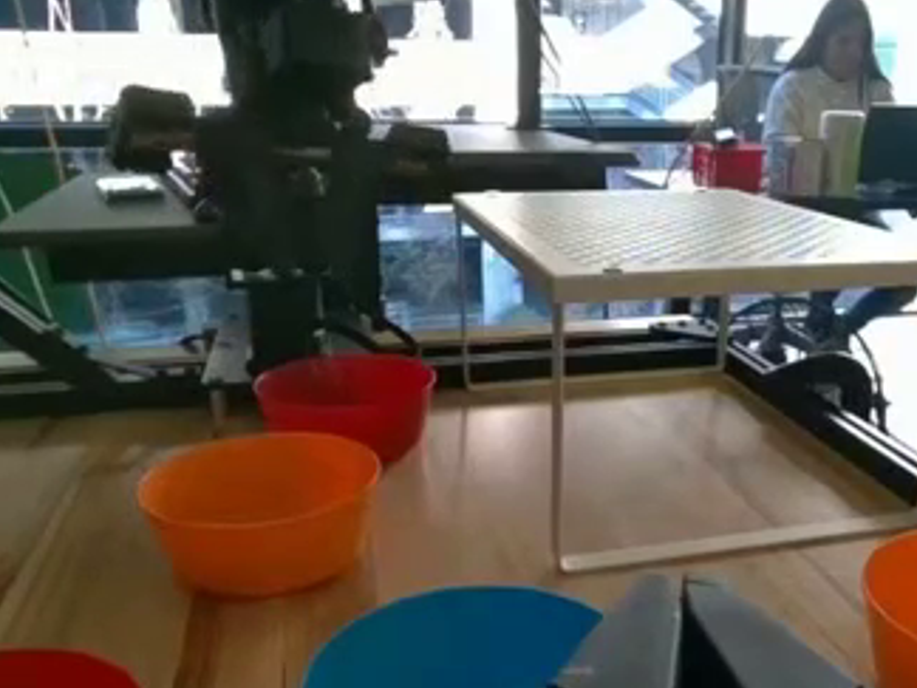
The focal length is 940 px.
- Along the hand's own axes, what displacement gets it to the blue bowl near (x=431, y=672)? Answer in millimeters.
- Left by 78 mm, down by 154 mm and forward by 224 mm.
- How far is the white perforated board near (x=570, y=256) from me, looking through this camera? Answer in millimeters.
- About 462 mm.
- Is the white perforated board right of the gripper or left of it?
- Left.
